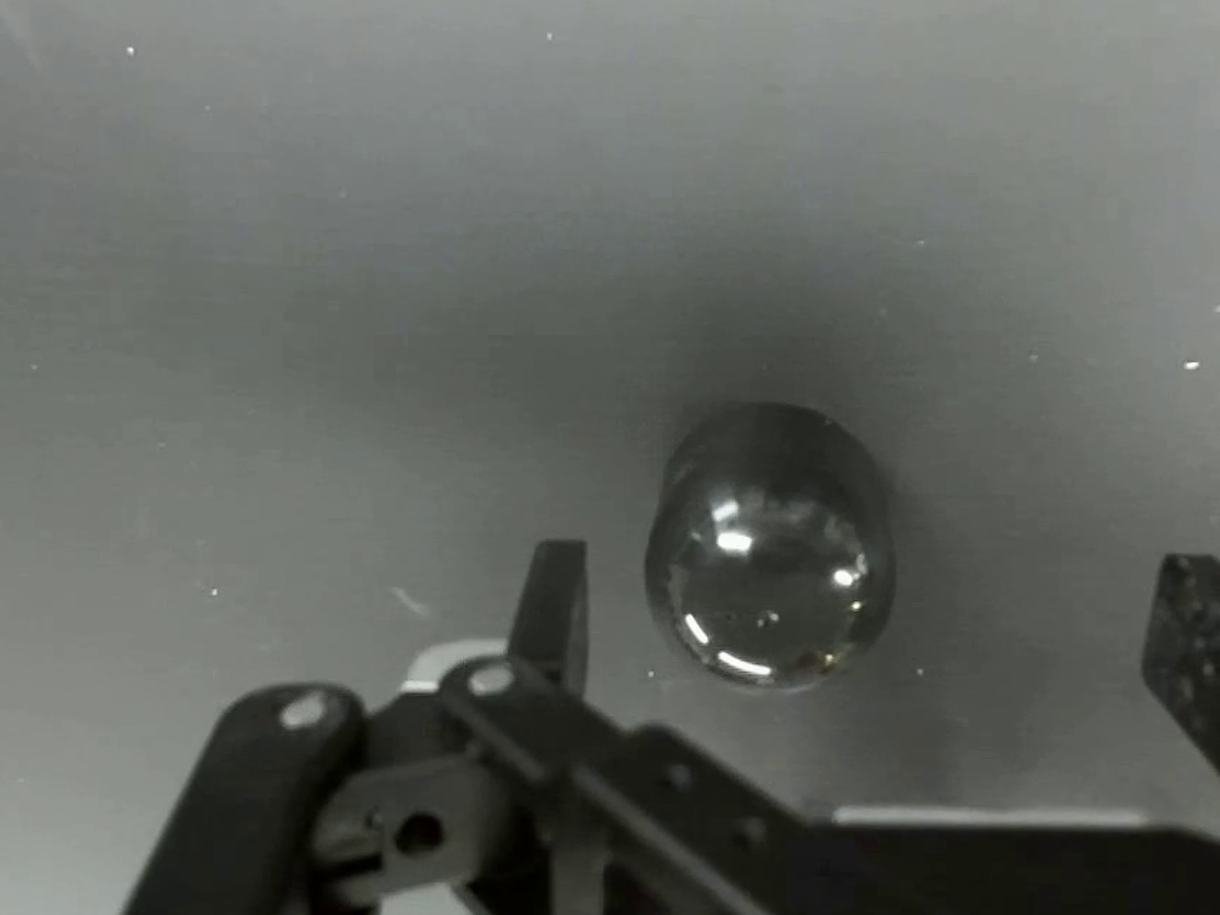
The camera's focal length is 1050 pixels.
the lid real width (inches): 1.9
